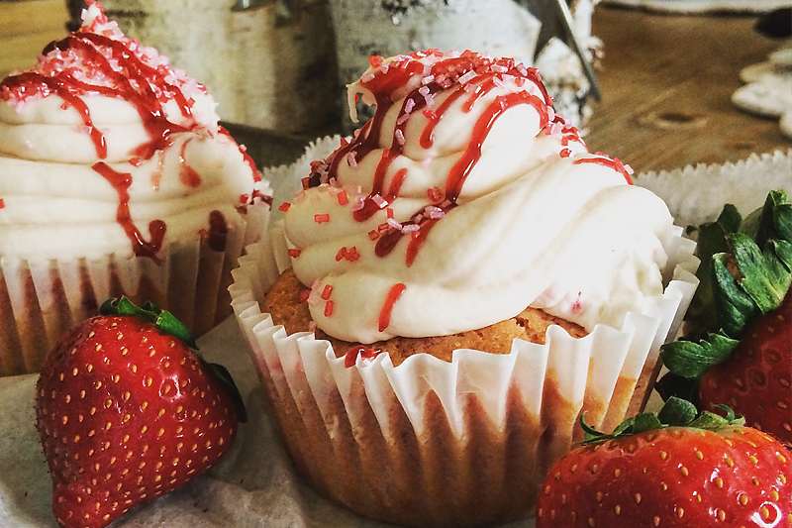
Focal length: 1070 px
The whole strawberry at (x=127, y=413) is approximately 1.2 in in width.
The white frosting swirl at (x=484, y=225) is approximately 2.3 in in width.
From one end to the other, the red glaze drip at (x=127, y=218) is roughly 0.8 in.
